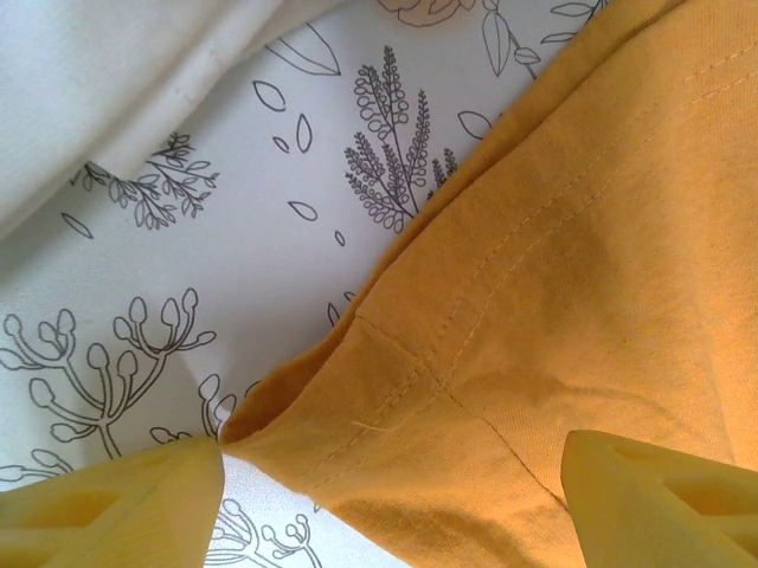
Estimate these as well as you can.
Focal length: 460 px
delta to the white cloth seen at (85, 95) (gripper frame): left by 3.7 cm, up by 6.8 cm, back by 1.0 cm
